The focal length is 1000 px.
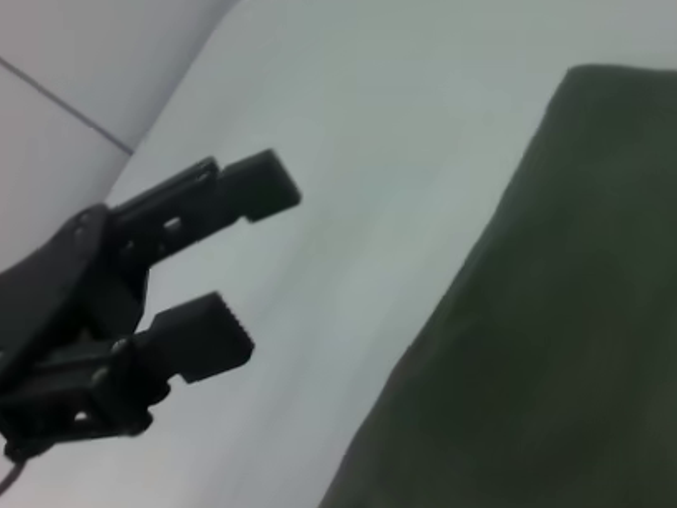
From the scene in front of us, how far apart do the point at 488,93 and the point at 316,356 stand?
143mm

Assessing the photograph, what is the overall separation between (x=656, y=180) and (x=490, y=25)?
177 mm

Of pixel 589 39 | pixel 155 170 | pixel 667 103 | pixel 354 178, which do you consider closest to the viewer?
pixel 667 103

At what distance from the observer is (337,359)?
43.4cm

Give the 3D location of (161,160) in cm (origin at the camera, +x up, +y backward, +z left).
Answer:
(6.9, -73.5, 12.9)

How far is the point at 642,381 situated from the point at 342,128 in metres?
0.287

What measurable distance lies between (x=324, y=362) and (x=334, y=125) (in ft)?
0.550

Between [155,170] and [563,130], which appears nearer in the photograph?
[563,130]

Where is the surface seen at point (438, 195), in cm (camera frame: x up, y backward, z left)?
(2.6, -44.4, -4.5)

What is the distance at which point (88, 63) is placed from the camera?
2.550 feet

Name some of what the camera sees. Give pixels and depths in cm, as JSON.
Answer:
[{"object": "shirt", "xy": [656, 366], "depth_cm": 29.8}]

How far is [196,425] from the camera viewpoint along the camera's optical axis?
493 mm

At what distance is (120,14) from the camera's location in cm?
78.5

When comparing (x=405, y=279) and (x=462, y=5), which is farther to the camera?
(x=462, y=5)

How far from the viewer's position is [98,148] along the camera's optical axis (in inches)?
31.11

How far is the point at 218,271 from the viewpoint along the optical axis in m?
0.568

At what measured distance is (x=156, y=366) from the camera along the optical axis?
32.0 centimetres

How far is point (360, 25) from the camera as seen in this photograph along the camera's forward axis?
604 mm
